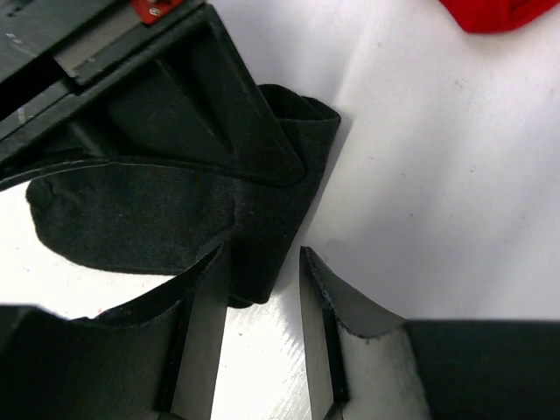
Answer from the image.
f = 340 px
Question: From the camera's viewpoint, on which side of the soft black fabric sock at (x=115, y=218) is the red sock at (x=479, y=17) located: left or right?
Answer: right

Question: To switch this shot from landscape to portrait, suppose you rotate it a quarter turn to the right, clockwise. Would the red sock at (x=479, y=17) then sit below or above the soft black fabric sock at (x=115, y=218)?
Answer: below

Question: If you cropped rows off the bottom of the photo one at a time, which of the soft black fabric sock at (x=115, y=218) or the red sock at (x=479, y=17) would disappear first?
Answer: the soft black fabric sock

